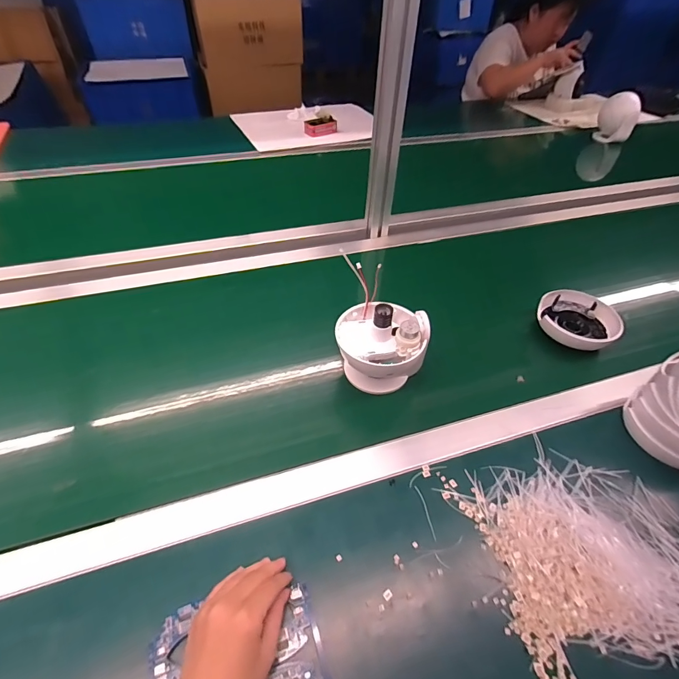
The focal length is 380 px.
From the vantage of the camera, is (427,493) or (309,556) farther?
(427,493)

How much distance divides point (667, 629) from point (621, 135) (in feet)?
4.672

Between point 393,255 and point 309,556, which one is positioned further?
point 393,255

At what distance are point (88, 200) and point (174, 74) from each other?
996mm

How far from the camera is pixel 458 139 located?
1851 mm

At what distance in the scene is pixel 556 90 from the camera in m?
1.509

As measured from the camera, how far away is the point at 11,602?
0.336 m

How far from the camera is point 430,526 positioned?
0.400 m

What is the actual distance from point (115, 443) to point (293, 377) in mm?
229

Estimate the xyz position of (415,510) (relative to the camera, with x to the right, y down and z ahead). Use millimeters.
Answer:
(83, 187, 410)

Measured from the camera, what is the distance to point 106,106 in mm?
1986

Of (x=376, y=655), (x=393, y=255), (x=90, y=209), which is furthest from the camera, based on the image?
(x=90, y=209)

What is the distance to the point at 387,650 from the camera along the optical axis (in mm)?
326

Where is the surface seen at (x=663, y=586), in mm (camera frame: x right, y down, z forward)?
(316, 241, 367)

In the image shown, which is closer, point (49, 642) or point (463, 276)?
point (49, 642)

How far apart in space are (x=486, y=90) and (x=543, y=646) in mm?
1814

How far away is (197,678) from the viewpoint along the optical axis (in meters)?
0.264

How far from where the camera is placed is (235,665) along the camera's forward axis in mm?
270

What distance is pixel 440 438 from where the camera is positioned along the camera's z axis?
0.482 m

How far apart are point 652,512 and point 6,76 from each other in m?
3.008

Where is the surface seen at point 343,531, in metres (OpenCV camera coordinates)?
(0.004, 0.200, 0.391)

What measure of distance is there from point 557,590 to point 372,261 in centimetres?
65.9

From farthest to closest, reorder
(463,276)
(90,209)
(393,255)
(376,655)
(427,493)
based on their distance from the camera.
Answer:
1. (90,209)
2. (393,255)
3. (463,276)
4. (427,493)
5. (376,655)
